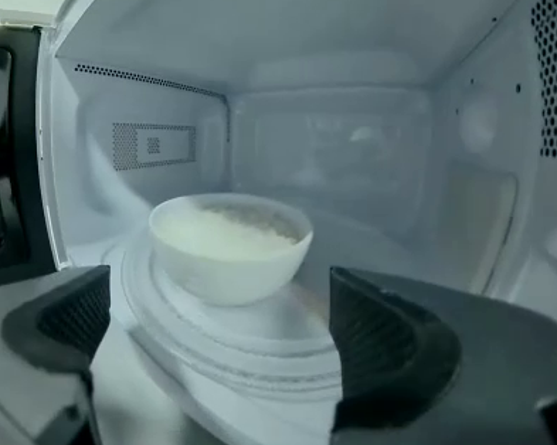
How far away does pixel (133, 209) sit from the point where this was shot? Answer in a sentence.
I'd estimate 7.9 in.
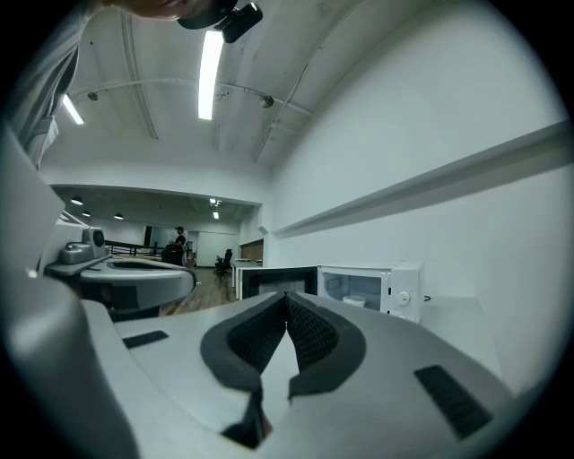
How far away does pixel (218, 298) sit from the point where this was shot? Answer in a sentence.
I'd estimate 99.8 in.
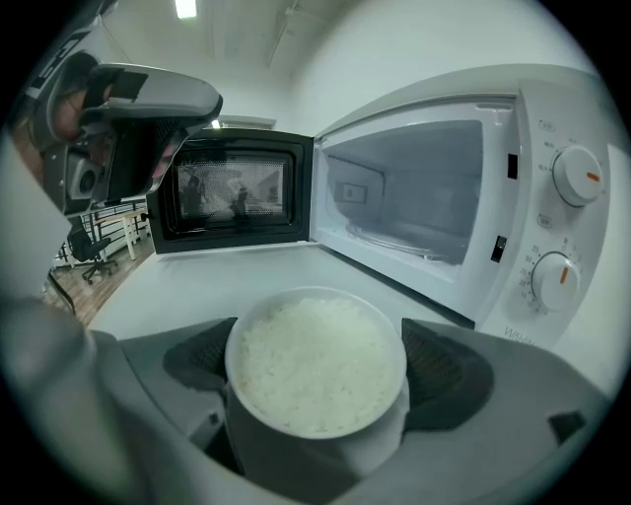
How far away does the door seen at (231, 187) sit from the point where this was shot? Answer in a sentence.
I'd estimate 9.8 in.
